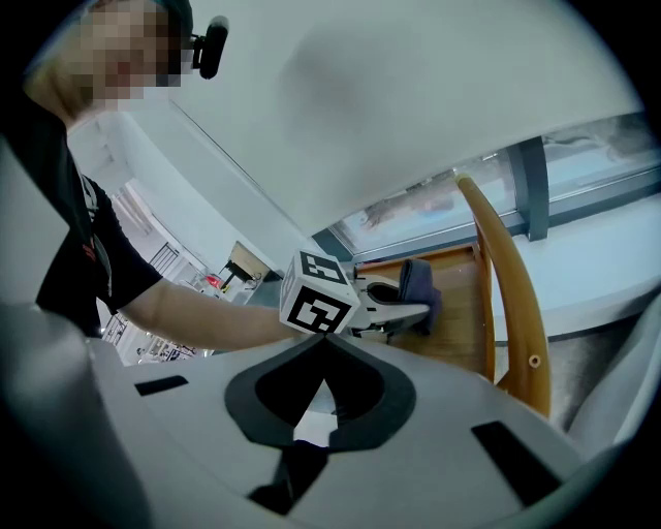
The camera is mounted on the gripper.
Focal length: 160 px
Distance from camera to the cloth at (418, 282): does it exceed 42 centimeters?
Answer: nope
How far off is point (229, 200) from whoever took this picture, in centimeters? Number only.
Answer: 60.6
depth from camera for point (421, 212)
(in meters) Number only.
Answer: 0.808
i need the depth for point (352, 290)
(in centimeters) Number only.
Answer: 15.7
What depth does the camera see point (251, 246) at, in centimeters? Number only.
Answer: 67.2
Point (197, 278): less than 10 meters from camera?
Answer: yep
